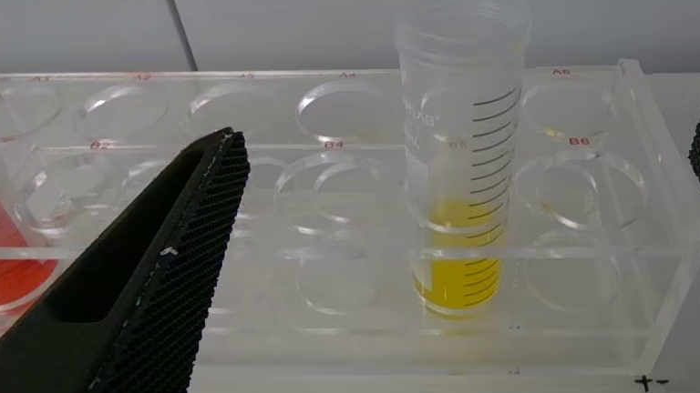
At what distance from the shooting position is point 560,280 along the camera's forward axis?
210 mm

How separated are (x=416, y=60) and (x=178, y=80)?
0.389ft

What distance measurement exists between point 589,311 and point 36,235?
0.18 meters

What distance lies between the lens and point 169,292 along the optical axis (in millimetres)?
91

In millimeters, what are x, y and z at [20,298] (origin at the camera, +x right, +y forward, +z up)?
(-104, 204, -32)

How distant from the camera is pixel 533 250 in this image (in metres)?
0.15

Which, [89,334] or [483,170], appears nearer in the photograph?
[89,334]

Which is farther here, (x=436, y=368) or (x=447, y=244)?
(x=436, y=368)

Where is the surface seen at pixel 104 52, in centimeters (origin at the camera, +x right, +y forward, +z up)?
(-13.7, 35.0, 8.2)

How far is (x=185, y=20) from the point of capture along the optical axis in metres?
0.33

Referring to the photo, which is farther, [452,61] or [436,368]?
[436,368]

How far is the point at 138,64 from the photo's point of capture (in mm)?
354

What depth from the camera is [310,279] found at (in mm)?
222

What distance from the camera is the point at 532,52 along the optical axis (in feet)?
1.05

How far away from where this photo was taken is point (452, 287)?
6.73 inches

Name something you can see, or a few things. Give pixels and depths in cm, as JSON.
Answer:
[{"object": "yellow tube", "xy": [461, 150], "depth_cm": 13.6}]

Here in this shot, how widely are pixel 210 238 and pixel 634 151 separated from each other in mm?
126

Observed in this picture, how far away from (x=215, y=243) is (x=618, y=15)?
271 mm
